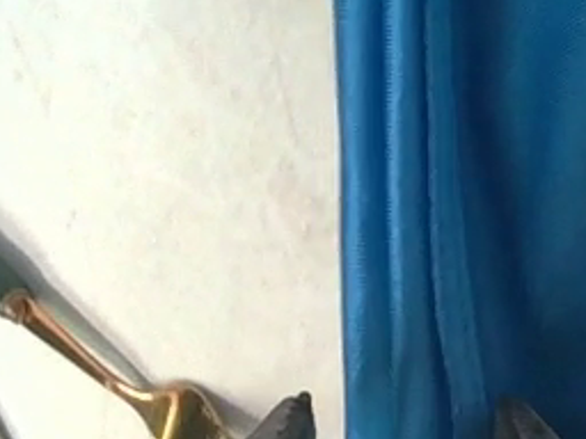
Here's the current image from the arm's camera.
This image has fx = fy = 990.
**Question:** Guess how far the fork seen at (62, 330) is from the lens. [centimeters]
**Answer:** ~24.8 cm

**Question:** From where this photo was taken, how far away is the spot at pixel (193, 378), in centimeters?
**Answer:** ~21.8 cm

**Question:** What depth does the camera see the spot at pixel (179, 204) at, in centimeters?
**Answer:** ~21.9 cm

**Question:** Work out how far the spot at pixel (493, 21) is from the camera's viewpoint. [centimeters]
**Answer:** ~15.3 cm

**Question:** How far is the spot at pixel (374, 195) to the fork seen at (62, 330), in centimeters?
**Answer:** ~11.9 cm

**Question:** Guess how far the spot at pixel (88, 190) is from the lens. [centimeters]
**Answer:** ~24.4 cm

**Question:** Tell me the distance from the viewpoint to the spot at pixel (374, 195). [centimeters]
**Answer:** ~15.6 cm

